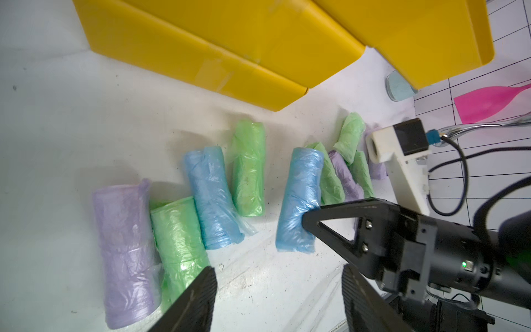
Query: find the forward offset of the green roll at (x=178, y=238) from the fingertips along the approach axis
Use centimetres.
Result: 6.0 cm along the approach axis.
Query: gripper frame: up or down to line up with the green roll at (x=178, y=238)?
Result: In the gripper's own frame, pointing straight at the green roll at (x=178, y=238) requires the gripper to move down.
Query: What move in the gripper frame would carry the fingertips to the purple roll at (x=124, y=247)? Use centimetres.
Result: The hand-frame displacement from the fingertips to the purple roll at (x=124, y=247) is 11.8 cm left, 3.1 cm down and 4.2 cm forward.
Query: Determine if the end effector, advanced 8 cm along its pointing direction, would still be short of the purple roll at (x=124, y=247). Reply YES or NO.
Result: NO
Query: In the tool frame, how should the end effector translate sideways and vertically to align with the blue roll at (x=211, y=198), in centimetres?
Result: The in-plane displacement from the gripper axis to the blue roll at (x=211, y=198) amounts to 6.4 cm left and 2.6 cm down.
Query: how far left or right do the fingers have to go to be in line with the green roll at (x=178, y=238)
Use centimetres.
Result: That's 8.6 cm left.
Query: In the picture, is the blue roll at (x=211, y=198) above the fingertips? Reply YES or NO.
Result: YES.
